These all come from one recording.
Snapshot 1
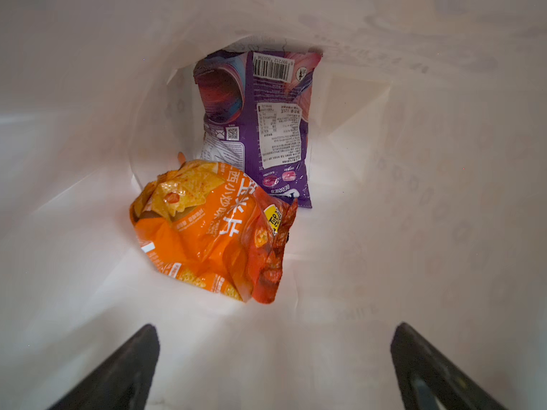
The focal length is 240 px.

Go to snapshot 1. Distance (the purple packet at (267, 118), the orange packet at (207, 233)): 12.4 cm
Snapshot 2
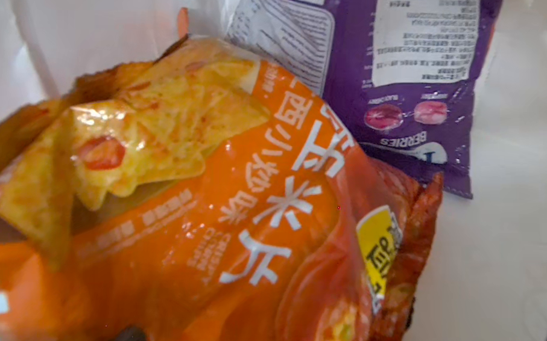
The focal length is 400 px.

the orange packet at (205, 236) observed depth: 13.4 cm
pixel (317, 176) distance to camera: 14.0 cm
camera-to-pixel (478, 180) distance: 18.5 cm
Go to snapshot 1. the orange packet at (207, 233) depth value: 18.0 cm
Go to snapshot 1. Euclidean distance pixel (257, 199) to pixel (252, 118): 8.6 cm
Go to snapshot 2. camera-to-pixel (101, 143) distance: 13.4 cm
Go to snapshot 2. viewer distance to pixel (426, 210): 17.2 cm
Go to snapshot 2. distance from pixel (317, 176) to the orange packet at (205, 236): 4.0 cm
